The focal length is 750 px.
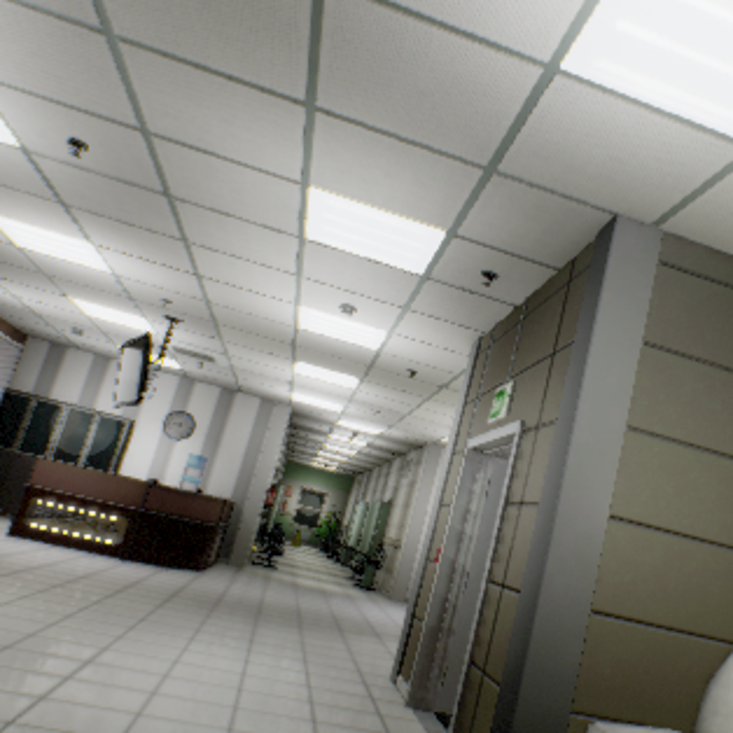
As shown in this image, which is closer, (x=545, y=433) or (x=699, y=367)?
(x=699, y=367)

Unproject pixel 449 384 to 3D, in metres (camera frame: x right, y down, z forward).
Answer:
(1.14, 0.24, 9.75)

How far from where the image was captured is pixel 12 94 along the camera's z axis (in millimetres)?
5059

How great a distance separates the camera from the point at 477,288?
595 cm

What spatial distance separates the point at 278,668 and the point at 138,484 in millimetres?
6279

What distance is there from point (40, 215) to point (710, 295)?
599cm

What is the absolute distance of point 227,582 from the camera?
39.1 ft

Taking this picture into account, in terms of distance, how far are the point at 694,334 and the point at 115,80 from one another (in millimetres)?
3536

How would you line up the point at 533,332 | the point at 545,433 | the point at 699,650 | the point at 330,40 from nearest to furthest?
1. the point at 330,40
2. the point at 699,650
3. the point at 545,433
4. the point at 533,332

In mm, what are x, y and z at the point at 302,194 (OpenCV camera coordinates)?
(-388, -1154, 5241)

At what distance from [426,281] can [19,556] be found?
659cm

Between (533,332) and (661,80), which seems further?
(533,332)

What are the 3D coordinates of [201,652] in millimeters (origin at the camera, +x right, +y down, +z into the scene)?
(-1280, 2339, 6349)

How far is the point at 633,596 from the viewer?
12.3 ft

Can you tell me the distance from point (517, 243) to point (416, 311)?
7.35 feet

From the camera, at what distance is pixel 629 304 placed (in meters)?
4.01

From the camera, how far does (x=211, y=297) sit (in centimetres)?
867

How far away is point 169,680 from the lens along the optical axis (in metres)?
5.24

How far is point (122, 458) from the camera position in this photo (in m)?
15.2

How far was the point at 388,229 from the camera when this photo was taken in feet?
17.5

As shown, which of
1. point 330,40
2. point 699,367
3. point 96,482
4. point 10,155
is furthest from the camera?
point 96,482

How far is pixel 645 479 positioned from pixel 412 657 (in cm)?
325

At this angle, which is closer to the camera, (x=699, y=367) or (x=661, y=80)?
(x=661, y=80)
